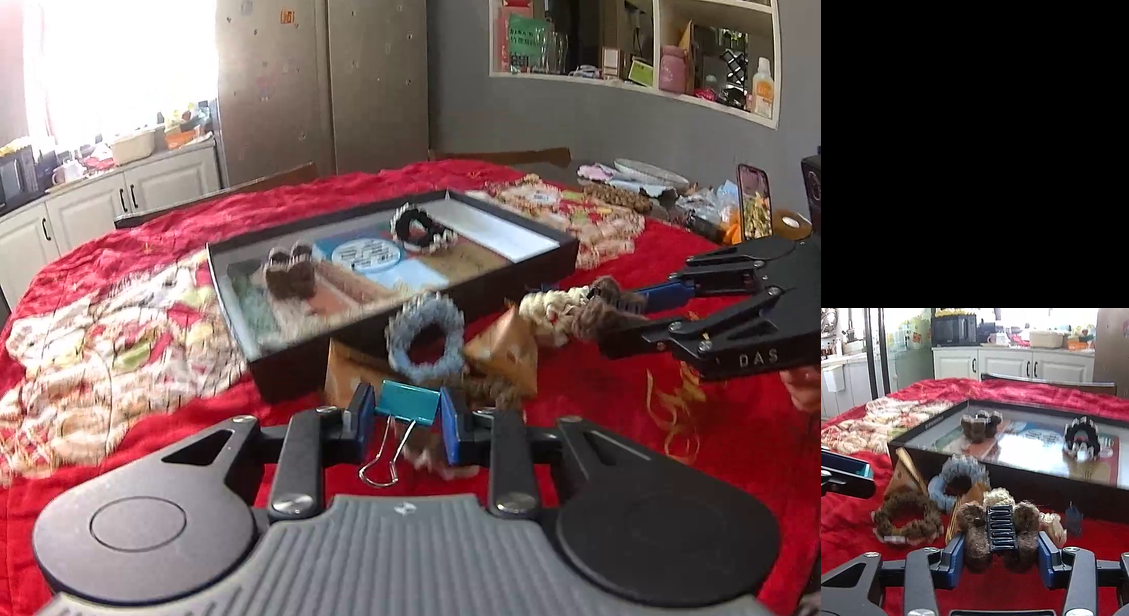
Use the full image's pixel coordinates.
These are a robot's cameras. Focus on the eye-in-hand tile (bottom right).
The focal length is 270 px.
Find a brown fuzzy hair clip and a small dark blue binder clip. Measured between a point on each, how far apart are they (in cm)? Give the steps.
Brown fuzzy hair clip: at (1001, 532), depth: about 13.1 cm
Small dark blue binder clip: at (1072, 520), depth: about 23.0 cm
Difference across the image: about 6.4 cm
Depth difference = 23.0 - 13.1 = 9.9 cm
Straight-line distance = sqrt(difference across the image^2 + depth difference^2) = sqrt(6.4^2 + 9.9^2) = 11.8 cm
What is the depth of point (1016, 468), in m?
0.261
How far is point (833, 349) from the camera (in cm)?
298.5
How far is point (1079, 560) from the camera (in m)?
0.088
